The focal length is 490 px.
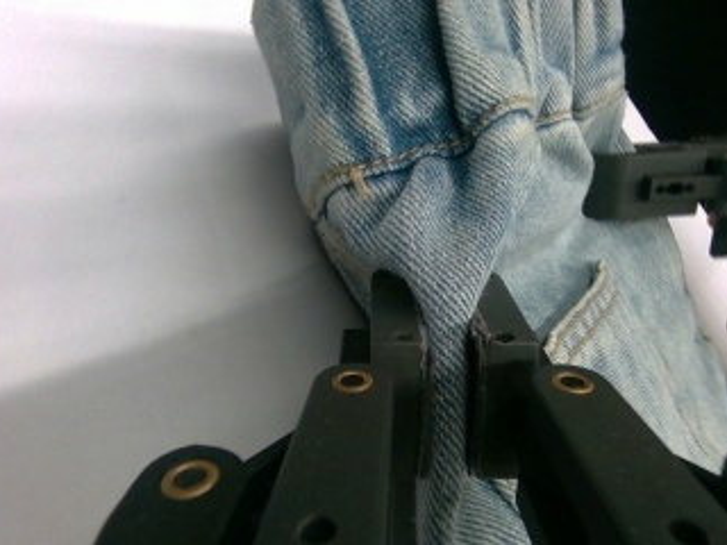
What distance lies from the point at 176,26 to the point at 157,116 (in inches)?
1.45

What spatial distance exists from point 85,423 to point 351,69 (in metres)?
0.081

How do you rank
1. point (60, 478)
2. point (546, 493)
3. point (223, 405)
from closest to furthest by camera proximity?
1. point (546, 493)
2. point (60, 478)
3. point (223, 405)

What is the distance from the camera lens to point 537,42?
11.6cm

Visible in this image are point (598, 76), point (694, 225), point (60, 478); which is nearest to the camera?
point (60, 478)

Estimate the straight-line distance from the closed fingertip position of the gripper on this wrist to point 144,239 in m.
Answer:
0.066

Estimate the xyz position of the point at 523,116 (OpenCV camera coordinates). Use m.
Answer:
(0.031, -0.030, 0.093)

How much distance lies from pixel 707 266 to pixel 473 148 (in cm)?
30.2

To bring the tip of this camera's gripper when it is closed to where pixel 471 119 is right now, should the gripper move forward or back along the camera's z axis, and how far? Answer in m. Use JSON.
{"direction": "back", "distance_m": 0.020}

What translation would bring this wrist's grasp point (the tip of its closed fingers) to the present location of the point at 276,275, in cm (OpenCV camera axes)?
(-3.8, -0.7, 1.5)

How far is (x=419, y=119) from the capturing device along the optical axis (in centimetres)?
9.5

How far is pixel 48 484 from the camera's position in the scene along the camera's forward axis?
8.5 centimetres

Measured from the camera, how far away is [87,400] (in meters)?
0.093

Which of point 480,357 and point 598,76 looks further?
point 598,76

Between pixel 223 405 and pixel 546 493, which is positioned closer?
pixel 546 493

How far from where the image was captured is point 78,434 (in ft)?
0.296

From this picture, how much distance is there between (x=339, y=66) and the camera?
0.300ft

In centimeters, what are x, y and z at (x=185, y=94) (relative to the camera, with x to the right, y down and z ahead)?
(-4.9, -4.9, 13.7)

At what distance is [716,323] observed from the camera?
0.282 metres

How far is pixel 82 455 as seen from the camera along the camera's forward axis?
8.9 centimetres

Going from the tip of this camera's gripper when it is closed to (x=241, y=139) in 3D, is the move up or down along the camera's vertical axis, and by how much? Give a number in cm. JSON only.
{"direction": "up", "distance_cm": 4.5}

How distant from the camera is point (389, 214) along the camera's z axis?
9.3 centimetres

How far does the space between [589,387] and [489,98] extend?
0.055 m

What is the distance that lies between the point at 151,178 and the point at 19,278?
1.45 inches

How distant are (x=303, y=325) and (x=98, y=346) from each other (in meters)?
0.046

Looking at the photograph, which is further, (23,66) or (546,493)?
(23,66)

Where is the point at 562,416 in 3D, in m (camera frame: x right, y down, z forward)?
(0.026, 0.019, 0.062)
